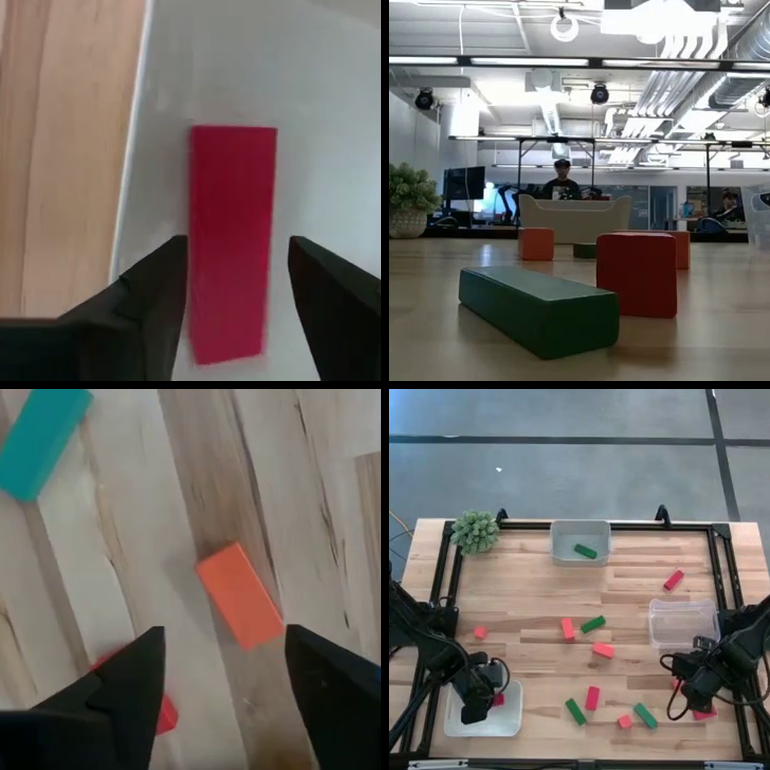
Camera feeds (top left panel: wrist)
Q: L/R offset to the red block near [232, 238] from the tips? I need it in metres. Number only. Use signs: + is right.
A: -0.003
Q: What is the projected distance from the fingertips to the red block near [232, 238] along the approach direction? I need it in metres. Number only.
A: 0.011
